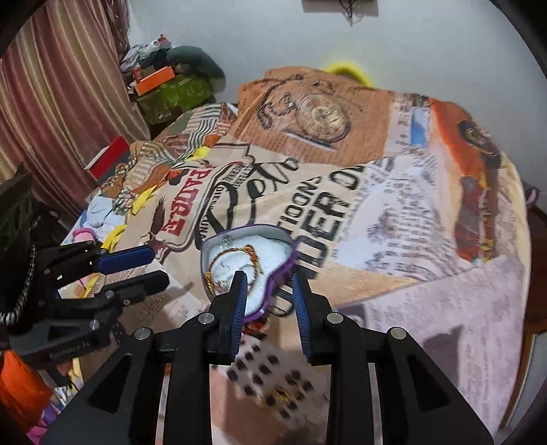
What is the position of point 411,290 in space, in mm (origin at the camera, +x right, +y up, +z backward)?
(128, -57, -149)

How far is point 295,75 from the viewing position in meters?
0.449

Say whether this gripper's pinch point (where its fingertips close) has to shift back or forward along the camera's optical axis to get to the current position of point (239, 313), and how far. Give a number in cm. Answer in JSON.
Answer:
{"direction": "back", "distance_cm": 4.3}

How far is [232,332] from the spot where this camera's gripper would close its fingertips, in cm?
5.7

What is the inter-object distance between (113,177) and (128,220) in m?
0.354

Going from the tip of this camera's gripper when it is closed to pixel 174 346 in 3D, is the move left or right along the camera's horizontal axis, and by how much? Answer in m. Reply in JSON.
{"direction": "left", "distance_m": 0.035}

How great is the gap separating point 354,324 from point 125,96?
1.902 m

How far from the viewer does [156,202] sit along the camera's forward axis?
319mm

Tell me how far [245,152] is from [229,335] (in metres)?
0.430

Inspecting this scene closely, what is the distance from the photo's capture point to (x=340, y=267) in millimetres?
207

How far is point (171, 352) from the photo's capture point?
6.2 centimetres

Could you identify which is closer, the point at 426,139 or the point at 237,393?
the point at 237,393

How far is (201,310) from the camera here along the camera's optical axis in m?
0.213

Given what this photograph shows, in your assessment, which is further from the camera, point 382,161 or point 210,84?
point 210,84

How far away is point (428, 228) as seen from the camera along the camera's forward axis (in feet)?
0.619

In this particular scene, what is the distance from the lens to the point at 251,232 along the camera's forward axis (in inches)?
9.03

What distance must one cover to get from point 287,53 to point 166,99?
0.848 meters

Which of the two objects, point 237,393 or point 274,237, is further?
point 274,237

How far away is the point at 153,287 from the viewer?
0.455 ft

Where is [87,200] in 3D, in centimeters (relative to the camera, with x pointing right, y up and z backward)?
(-110.4, 16.2, -94.3)

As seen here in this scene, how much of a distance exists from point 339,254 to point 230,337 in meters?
0.170

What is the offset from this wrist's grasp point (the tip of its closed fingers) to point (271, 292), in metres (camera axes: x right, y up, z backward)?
(0.003, -0.023, -0.055)

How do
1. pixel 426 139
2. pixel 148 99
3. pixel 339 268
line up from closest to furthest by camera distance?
1. pixel 339 268
2. pixel 426 139
3. pixel 148 99

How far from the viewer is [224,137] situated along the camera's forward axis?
45.6 cm

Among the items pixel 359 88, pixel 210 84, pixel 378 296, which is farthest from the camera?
pixel 210 84

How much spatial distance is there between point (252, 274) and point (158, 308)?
12.4cm

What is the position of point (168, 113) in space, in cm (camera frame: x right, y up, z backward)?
(-70.6, 81.0, -124.8)
